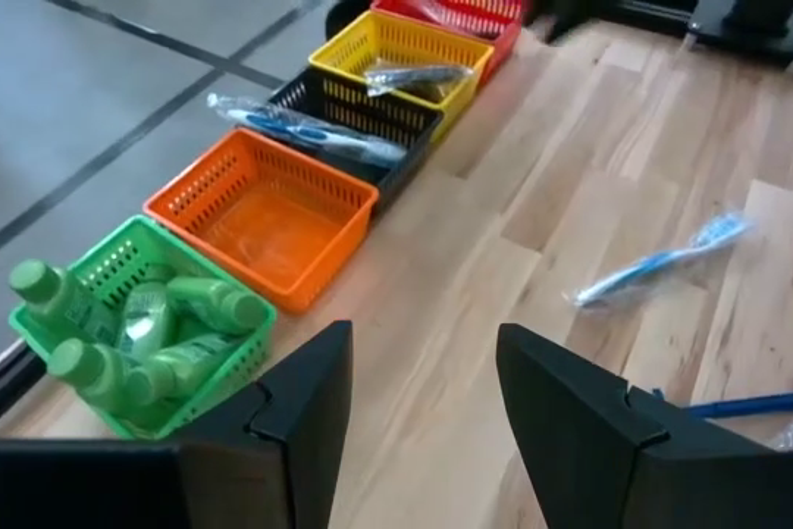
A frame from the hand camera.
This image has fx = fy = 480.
[request] how far to strafe and how far to raise or lower to aim at the bright green bottle at column 169, row 375
[reply] 13.3 cm to the left; 9.4 cm down
[request] Checking alignment with the orange bin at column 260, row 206: does the arm go left or right?
[reply] left
[request] Advance the TCP 7.7 cm along its approach direction: would it remain short of the bright green bottle at column 169, row 375? Yes or no?
[reply] yes
